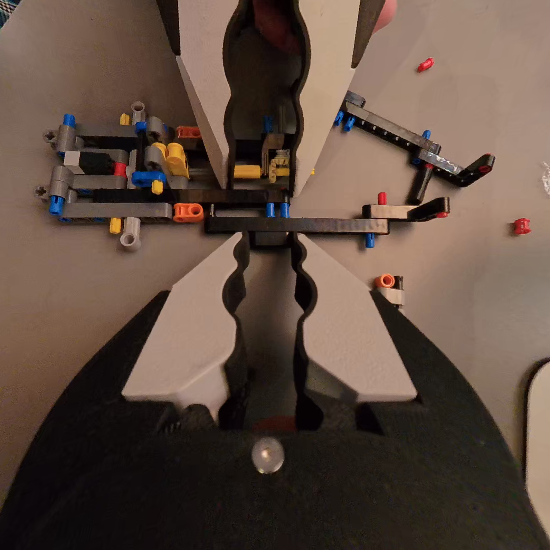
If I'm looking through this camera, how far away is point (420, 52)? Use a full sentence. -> Measured from the camera, point (420, 52) is 19.6 cm away.
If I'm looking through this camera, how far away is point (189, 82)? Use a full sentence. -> Measured from the camera, point (189, 82) is 11.8 cm away.
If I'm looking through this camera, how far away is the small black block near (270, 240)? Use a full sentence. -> Measured from the camera, the small black block near (270, 240) is 14.9 cm away.
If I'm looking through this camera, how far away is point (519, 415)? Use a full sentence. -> Measured from the camera, point (519, 415) is 15.4 cm away.
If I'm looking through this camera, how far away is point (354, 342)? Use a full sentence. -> Measured from the camera, point (354, 342) is 7.7 cm away.
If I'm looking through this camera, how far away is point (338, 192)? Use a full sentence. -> Measured from the camera, point (338, 192) is 16.8 cm away.
